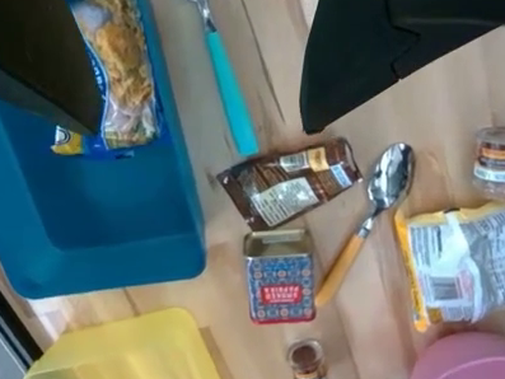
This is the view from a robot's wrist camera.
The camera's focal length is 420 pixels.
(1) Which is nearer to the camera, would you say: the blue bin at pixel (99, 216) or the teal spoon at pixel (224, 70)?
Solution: the teal spoon
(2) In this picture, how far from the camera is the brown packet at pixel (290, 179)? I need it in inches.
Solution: 15 inches
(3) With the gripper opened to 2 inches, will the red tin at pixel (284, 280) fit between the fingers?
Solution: no
